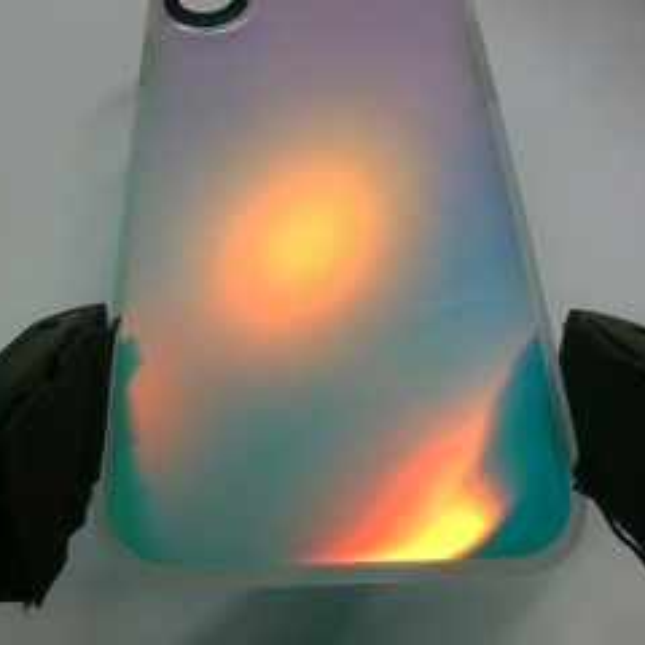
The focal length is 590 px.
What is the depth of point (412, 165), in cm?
11.9
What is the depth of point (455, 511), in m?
0.089
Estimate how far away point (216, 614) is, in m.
0.123
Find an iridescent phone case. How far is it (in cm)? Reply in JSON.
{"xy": [337, 450], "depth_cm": 9.3}
